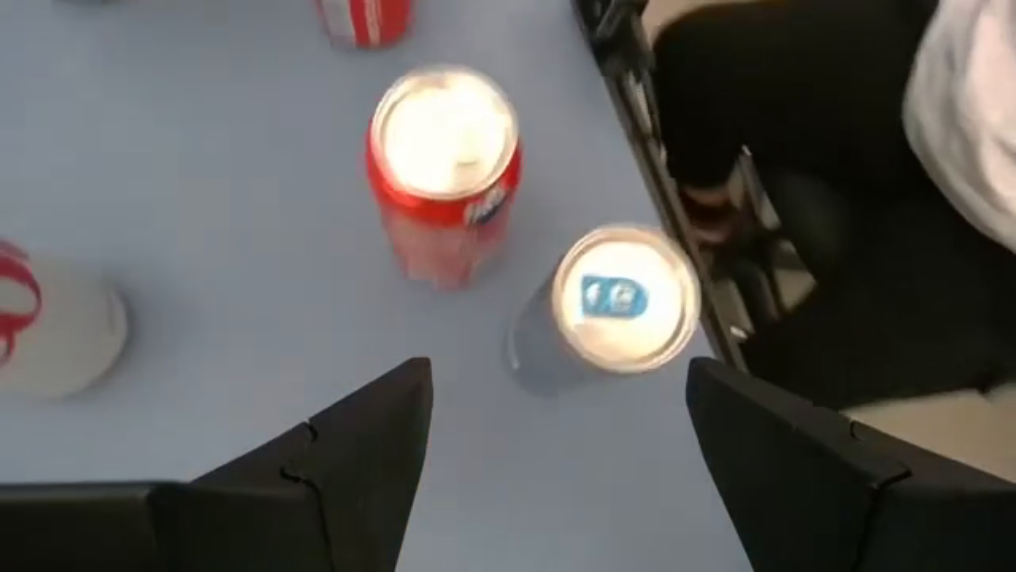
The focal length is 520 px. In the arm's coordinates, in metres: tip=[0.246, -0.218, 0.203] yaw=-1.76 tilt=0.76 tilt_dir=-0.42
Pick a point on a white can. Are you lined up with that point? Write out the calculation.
White can: pixel (57, 324)
Spot straight below the gripper: (463, 450)
Offset right in the picture ≈ -0.182 m
Offset up in the picture ≈ 0.045 m
Picture right, in the arm's axes = (cos(yaw), sin(yaw)) = (cos(-1.76), sin(-1.76)) = (-0.188, -0.982)
Picture up, in the arm's axes = (-sin(yaw), cos(yaw)) = (0.982, -0.188)
Move = offset right × picture right + offset up × picture up = -0.182 × (-0.188, -0.982) + 0.045 × (0.982, -0.188) = (0.078, 0.170) m
New position = tip + move = (0.246, -0.218) + (0.078, 0.170) = (0.324, -0.048) m
Length of the move = √(0.078² + 0.170²) = 0.187 m
Lined up (within 0.02 m)? 0.187 ≥ 0.02, so no
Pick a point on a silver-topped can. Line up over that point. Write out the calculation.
Silver-topped can: pixel (611, 310)
Spot straight below the gripper: (463, 450)
Offset right in the picture ≈ 0.031 m
Offset up in the picture ≈ 0.033 m
Picture right, in the arm's axes = (cos(yaw), sin(yaw)) = (cos(-1.76), sin(-1.76)) = (-0.188, -0.982)
Picture up, in the arm's axes = (-sin(yaw), cos(yaw)) = (0.982, -0.188)
Move = offset right × picture right + offset up × picture up = 0.031 × (-0.188, -0.982) + 0.033 × (0.982, -0.188) = (0.027, -0.037) m
New position = tip + move = (0.246, -0.218) + (0.027, -0.037) = (0.273, -0.255) m
Length of the move = √(0.027² + (-0.037)²) = 0.046 m
Lined up to begin with (within 0.02 m)? 0.046 ≥ 0.02, so no
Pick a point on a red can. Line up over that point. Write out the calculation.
Red can: pixel (445, 167)
Spot straight below the gripper: (463, 450)
Offset right in the picture ≈ -0.025 m
Offset up in the picture ≈ 0.083 m
Picture right, in the arm's axes = (cos(yaw), sin(yaw)) = (cos(-1.76), sin(-1.76)) = (-0.188, -0.982)
Picture up, in the arm's axes = (-sin(yaw), cos(yaw)) = (0.982, -0.188)
Move = offset right × picture right + offset up × picture up = -0.025 × (-0.188, -0.982) + 0.083 × (0.982, -0.188) = (0.086, 0.009) m
New position = tip + move = (0.246, -0.218) + (0.086, 0.009) = (0.332, -0.209) m
Length of the move = √(0.086² + 0.009²) = 0.086 m
Lined up to begin with (within 0.02 m)? 0.086 ≥ 0.02, so no
